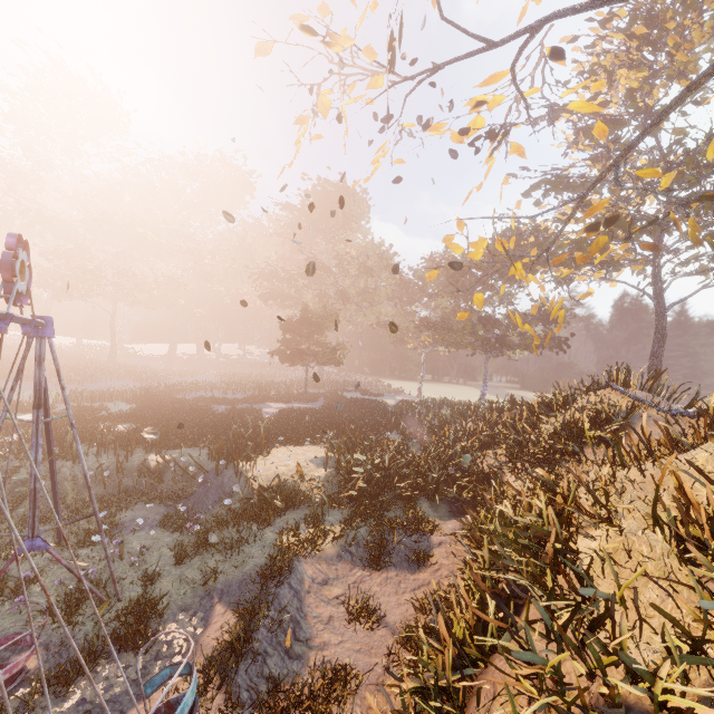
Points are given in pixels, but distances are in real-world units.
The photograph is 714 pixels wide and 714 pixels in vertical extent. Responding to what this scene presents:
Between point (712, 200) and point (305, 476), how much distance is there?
1683 centimetres

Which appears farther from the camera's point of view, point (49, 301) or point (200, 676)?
point (49, 301)

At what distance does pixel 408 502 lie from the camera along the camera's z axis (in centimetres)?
1291

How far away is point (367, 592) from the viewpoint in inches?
352

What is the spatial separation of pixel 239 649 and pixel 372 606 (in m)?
2.80

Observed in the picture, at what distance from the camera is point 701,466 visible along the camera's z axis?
7.46 metres

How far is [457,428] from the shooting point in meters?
18.6

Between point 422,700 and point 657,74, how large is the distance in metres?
37.9

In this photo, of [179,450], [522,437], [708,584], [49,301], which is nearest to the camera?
[708,584]

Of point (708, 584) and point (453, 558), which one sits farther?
point (453, 558)

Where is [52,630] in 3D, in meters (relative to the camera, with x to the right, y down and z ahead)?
(-6.00, 5.41, 7.05)

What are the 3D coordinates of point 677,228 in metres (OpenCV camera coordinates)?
(9.96, -4.00, 11.09)

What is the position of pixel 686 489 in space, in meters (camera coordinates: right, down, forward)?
(5.74, 2.30, 6.21)

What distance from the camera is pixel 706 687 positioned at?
12.4ft

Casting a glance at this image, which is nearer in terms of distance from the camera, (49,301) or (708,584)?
(708,584)

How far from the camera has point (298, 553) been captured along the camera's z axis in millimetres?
9477

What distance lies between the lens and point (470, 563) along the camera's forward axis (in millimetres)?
8266

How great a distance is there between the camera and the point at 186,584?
343 inches

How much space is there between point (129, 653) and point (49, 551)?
2.61 metres

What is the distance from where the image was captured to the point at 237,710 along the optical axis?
574cm

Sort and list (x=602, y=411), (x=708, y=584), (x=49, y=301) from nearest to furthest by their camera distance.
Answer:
(x=708, y=584), (x=602, y=411), (x=49, y=301)

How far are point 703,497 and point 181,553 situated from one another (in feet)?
39.0

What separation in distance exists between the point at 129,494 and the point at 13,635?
297 inches
